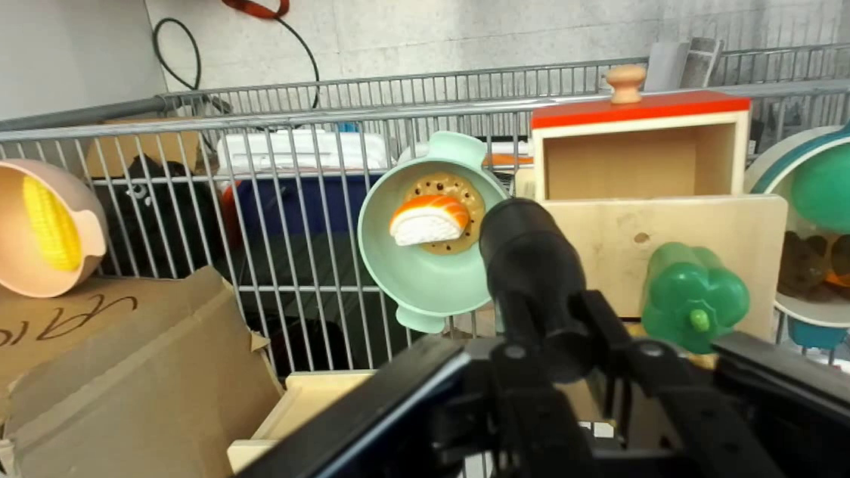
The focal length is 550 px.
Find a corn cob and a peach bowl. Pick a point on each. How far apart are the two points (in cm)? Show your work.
Corn cob: at (52, 222), depth: about 47.1 cm
Peach bowl: at (1, 226), depth: about 48.3 cm
Gap across the image: about 5.4 cm
Depth gap = 48.3 - 47.1 = 1.2 cm
Straight-line distance = sqrt(gap across the image^2 + depth gap^2) = sqrt(5.4^2 + 1.2^2) = 5.5 cm
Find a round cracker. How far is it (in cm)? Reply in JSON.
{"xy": [460, 187], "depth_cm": 41.7}
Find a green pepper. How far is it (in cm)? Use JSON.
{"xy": [697, 295], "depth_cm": 26.1}
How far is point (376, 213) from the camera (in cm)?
41.3
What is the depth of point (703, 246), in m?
0.30
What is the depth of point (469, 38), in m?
1.06
